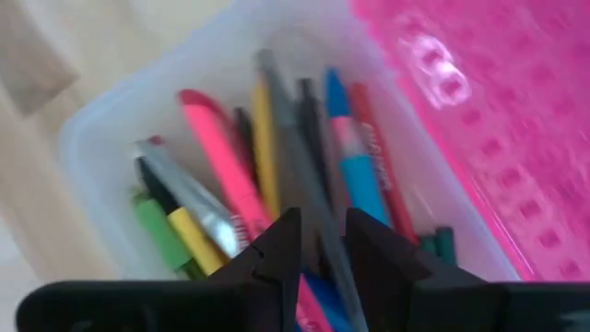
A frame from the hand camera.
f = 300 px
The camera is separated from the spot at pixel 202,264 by 138 mm.
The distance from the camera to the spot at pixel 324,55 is 149 mm.
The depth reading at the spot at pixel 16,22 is 165 mm.
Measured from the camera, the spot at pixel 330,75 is 140 mm away.
